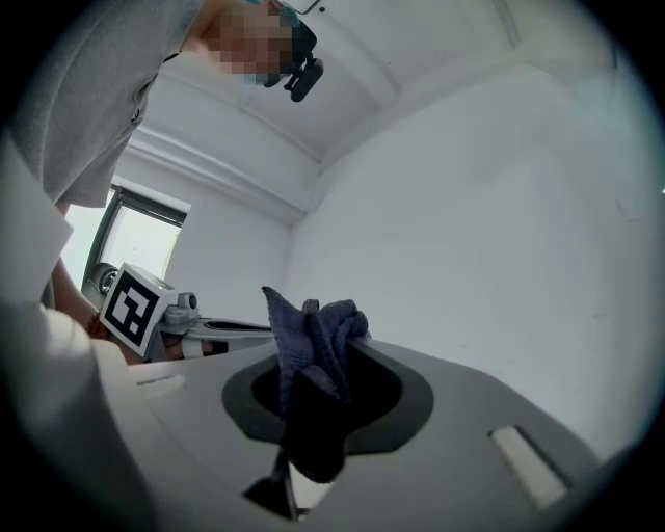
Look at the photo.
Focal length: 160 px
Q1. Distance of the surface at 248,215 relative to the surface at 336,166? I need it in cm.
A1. About 107.1 centimetres.

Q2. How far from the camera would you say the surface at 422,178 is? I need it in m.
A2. That's 0.709 metres.

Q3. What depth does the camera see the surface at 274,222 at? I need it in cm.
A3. Somewhere near 170.9 centimetres.

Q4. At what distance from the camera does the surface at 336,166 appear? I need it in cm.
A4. I'd say 154.2 centimetres.

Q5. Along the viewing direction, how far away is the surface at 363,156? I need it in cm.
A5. Roughly 120.5 centimetres from the viewpoint.

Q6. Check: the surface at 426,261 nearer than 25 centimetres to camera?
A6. Nope.

